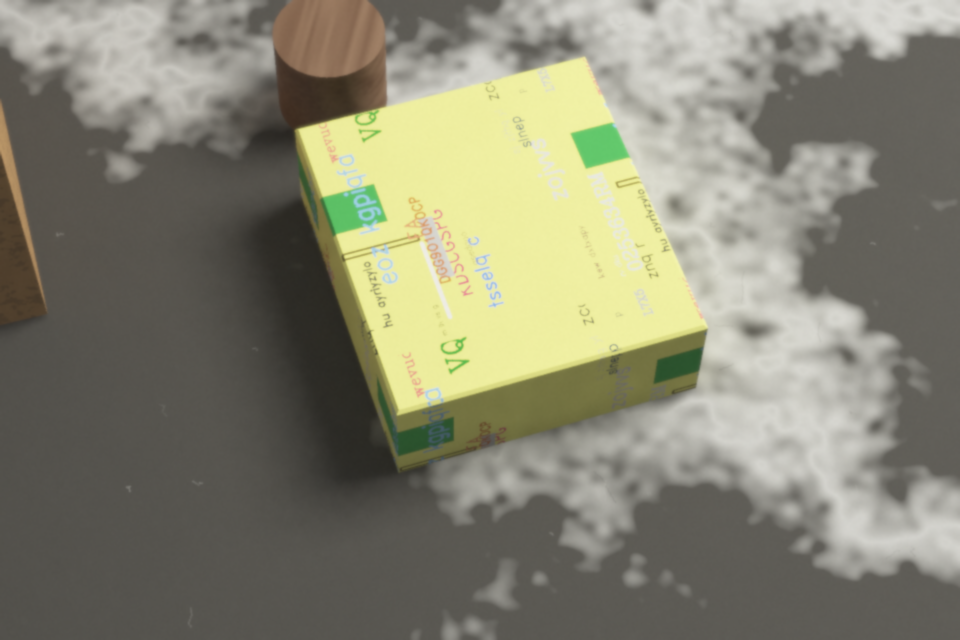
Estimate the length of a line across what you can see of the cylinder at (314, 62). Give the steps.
Real span ≈ 2.8 cm
Endpoints: (275, 66), (385, 57)
Span in the image = √((385 - 275)² + (66 - 57)²) = 110 px
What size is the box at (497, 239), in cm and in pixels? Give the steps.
Real span ≈ 8.8 cm
Endpoints: (455, 90), (552, 428)
Span in the image = √((552 - 455)² + (428 - 90)²) = 352 px
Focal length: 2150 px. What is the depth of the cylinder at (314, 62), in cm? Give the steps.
Distance = focal length · real span / span in the image = 2150 · 2.8 / 110 = 54.7 cm
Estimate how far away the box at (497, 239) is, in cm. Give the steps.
Distance = focal length · real span / span in the image = 2150 · 8.8 / 352 = 53.8 cm
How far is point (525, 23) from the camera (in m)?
0.581
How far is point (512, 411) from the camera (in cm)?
50.0
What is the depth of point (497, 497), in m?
0.505
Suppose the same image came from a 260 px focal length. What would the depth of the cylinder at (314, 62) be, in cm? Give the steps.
Distance = focal length · real span / span in the image = 260 · 2.8 / 110 = 6.6 cm
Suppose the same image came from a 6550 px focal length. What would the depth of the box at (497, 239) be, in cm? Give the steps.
Distance = focal length · real span / span in the image = 6550 · 8.8 / 352 = 163.8 cm
